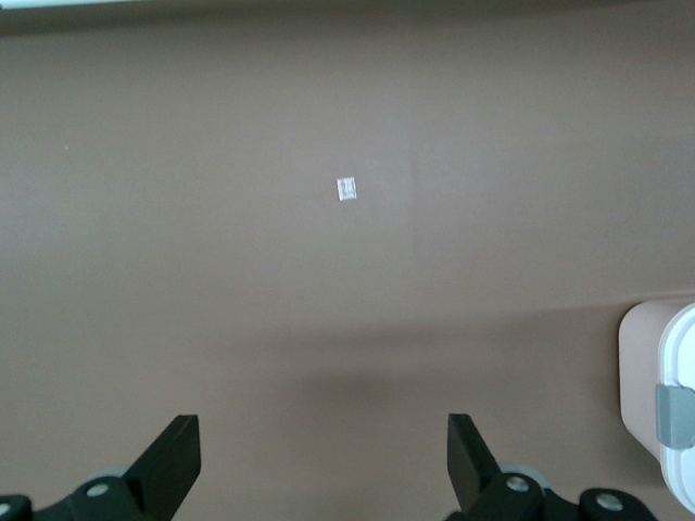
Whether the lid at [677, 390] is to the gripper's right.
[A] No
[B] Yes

B

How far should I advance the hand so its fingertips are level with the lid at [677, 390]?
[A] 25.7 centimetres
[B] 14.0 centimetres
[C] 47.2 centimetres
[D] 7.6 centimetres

A

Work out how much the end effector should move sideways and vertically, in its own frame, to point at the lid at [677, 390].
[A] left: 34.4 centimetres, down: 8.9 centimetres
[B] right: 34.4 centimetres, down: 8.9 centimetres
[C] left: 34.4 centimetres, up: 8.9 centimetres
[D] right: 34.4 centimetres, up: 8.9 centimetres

B

